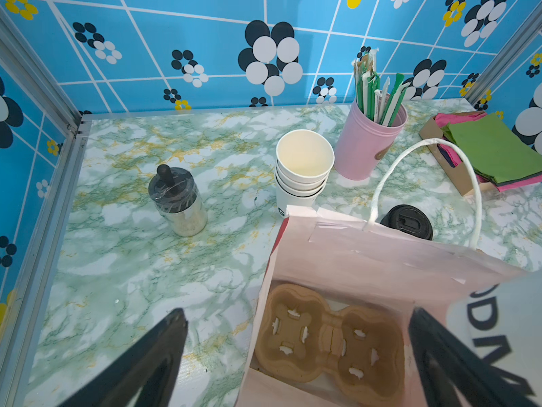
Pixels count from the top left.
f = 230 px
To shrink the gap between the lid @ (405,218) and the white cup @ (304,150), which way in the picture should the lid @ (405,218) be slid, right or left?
Left

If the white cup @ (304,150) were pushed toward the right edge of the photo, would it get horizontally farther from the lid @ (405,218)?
No

